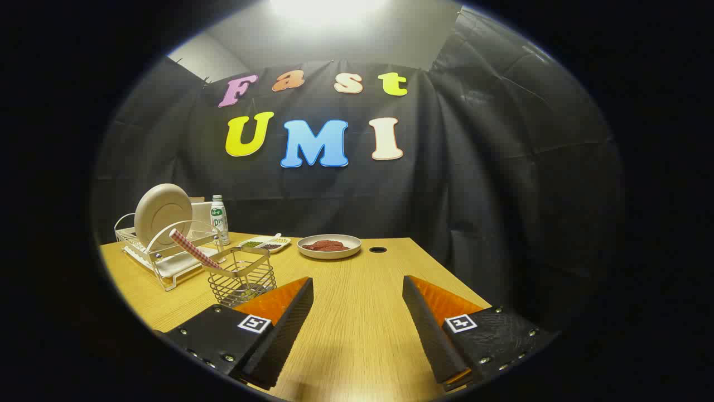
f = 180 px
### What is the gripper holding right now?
Nothing

### The wooden table near (357, 335) or the surface at (483, 158): which one is farther away from the camera?
The surface at (483, 158)

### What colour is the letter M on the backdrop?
Blue

### Depth to the surface at (323, 111), please.
35.0 inches

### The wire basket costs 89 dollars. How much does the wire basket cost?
The wire basket costs 89 dollars.

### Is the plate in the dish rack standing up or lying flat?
The plate is standing up in the rack.

